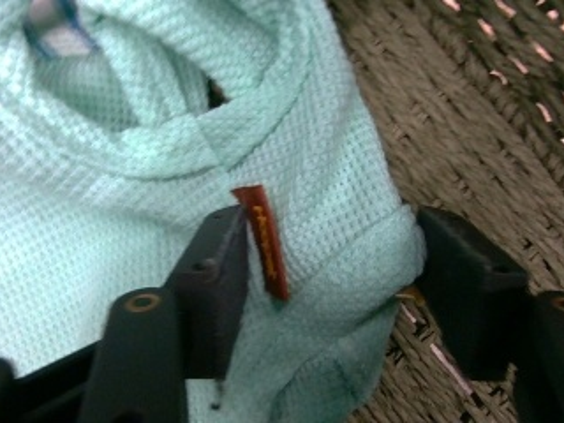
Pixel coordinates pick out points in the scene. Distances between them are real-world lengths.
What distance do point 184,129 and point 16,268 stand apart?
0.177 ft

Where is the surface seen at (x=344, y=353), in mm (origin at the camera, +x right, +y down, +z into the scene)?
(15, 35, 93)

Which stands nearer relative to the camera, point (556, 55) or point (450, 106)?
point (556, 55)

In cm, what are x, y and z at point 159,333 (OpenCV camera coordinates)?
(-1.9, 1.9, 6.1)

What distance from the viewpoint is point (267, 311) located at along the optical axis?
0.092m

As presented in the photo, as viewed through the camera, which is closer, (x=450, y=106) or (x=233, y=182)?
(x=233, y=182)

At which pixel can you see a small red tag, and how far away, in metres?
[268,242], 0.091 metres

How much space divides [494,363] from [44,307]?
0.102 m

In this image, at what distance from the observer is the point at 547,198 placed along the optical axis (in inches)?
4.36

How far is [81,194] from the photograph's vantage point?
9.0cm

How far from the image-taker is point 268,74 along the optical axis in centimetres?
9.1

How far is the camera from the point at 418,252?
9.0 centimetres

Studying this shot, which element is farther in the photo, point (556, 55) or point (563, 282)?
point (563, 282)

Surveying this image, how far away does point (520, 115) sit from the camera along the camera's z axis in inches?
4.31

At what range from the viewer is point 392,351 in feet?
0.376

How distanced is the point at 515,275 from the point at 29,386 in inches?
3.28

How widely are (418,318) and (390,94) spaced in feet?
0.223

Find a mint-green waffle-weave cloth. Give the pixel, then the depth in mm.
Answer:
(101, 192), 90 mm

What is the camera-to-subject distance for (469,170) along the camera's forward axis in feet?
0.371
